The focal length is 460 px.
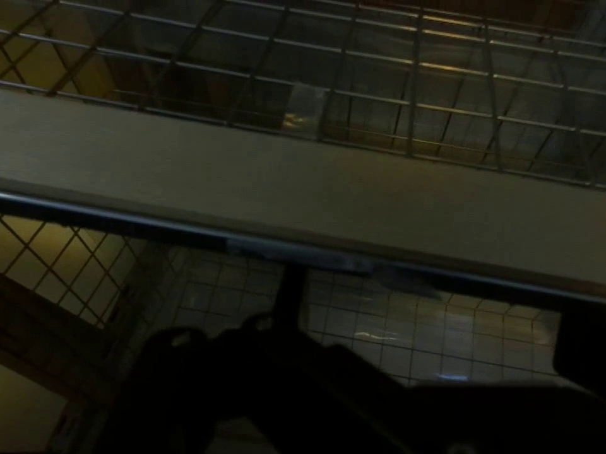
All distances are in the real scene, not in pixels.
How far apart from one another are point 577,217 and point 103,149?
5.24 inches

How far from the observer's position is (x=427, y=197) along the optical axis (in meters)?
0.125

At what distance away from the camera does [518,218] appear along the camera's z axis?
12.1 cm

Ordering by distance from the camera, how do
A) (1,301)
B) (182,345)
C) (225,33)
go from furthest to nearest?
(1,301) → (225,33) → (182,345)

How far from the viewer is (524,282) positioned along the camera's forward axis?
115 mm

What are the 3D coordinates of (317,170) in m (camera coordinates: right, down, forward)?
(0.004, -0.016, 0.131)

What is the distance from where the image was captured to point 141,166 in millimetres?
133

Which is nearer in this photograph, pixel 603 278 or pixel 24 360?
pixel 603 278

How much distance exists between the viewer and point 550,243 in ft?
0.383

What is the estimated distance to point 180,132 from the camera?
0.456 feet

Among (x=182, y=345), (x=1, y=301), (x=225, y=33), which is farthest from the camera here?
(x=1, y=301)

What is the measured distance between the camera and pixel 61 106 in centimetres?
14.5

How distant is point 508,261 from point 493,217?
0.013 metres

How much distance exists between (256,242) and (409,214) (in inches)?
1.65

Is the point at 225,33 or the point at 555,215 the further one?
the point at 225,33

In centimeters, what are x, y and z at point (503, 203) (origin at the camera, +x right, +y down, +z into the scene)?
(5.5, -0.7, 12.4)

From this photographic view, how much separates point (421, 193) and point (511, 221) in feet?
0.083

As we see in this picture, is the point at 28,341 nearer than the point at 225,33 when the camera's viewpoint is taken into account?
No

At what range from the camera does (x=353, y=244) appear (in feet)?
0.394

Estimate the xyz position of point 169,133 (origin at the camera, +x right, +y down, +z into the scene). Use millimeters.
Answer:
(-38, -27, 139)

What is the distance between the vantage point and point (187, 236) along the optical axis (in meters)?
0.129

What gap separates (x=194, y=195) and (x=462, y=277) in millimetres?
74

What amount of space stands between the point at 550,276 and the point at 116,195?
11.5cm
